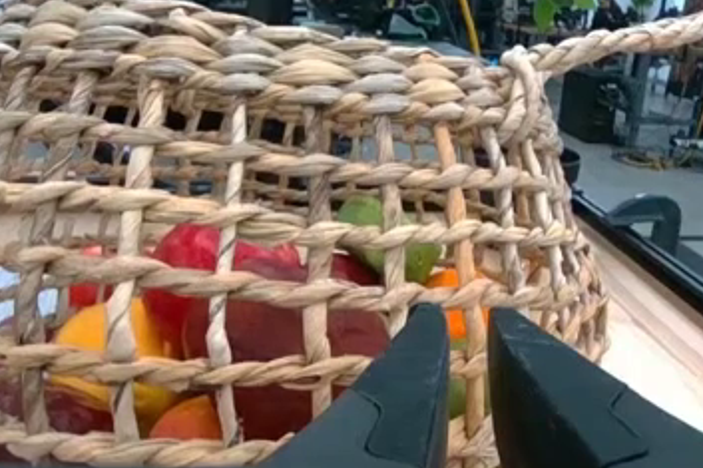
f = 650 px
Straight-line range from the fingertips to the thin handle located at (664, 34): 220 mm.
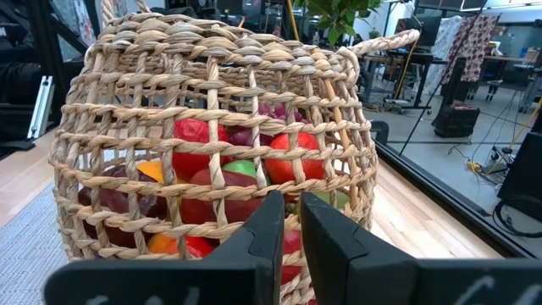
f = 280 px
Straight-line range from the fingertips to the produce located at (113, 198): 106 mm.
